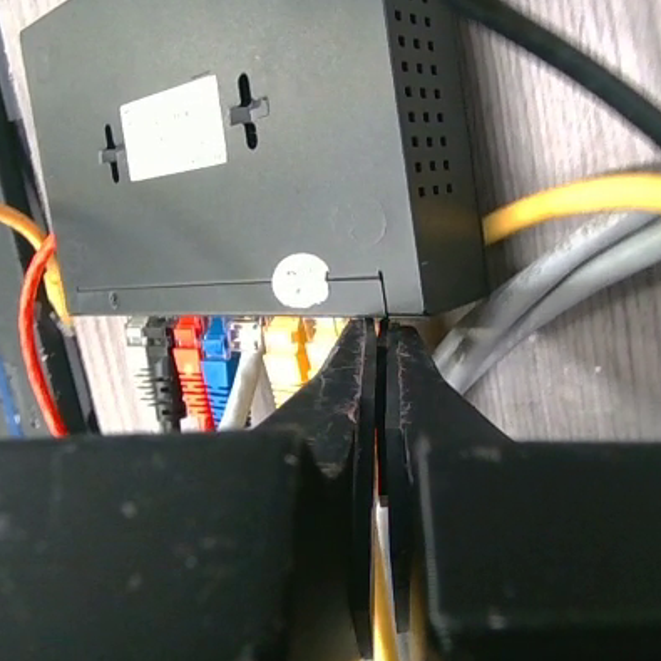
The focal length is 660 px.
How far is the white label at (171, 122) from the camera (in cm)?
17.7
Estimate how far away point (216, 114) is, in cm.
16.0
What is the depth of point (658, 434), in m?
0.142
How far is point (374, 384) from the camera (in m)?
0.105
